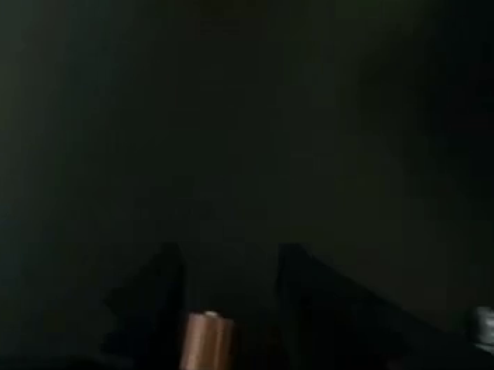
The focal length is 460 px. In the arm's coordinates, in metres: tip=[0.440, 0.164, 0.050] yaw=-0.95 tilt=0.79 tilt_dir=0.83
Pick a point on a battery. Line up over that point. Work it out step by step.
Battery: pixel (206, 346)
Spot straight below the gripper: (238, 292)
Offset right in the image: about -0.009 m
Offset up in the image: about -0.017 m
Image right, in the arm's axes = (cos(yaw), sin(yaw)) = (cos(-0.95), sin(-0.95)) = (0.582, -0.813)
Image up, in the arm's axes = (-sin(yaw), cos(yaw)) = (0.813, 0.582)
Move = offset right * image right + offset up * image up = -0.009 * (0.582, -0.813) + (-0.017) * (0.813, 0.582) = (-0.019, -0.003) m
New position = tip + move = (0.440, 0.164) + (-0.019, -0.003) = (0.421, 0.161) m
Length of the move = sqrt((-0.019)^2 + (-0.003)^2) = 0.019 m
Lined up before the move (within 0.02 m)? 0.019 < 0.02, so yes
